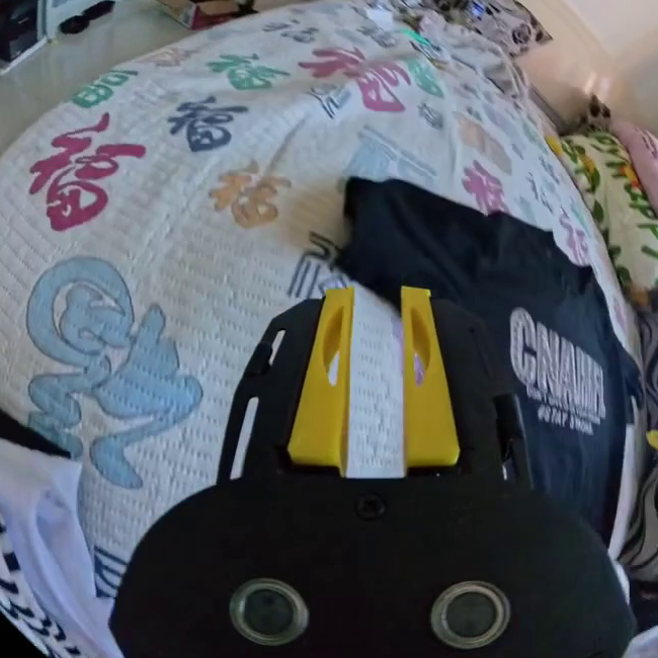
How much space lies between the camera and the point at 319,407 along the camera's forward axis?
7.7 centimetres

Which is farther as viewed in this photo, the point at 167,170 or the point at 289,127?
the point at 289,127

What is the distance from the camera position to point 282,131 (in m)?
0.245

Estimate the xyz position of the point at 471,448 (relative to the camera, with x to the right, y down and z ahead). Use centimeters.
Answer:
(3.3, 3.1, 6.1)

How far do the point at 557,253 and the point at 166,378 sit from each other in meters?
0.609

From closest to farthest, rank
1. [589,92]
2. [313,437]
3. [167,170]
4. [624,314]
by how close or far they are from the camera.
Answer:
1. [313,437]
2. [167,170]
3. [624,314]
4. [589,92]

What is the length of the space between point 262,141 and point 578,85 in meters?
1.926

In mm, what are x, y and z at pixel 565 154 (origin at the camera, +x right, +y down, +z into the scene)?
(902, -656, 693)

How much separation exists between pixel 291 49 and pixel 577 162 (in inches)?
44.67

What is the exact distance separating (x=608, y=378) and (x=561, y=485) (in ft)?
0.980

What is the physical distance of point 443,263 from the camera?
0.854 ft

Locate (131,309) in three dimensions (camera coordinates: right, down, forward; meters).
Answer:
(-0.142, -0.009, 0.179)

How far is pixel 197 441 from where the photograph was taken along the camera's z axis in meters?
0.177

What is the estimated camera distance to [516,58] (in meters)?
0.743

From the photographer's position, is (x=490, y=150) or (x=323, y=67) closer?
(x=323, y=67)

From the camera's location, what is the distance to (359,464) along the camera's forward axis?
211 mm

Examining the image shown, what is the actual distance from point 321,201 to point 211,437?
0.212 m

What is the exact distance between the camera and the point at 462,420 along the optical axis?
67 mm

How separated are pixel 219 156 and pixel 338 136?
141 mm

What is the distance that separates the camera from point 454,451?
62 mm

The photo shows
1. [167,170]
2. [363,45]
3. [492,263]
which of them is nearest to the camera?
[167,170]

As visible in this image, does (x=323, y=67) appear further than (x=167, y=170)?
Yes

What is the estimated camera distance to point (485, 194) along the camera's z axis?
36.7cm
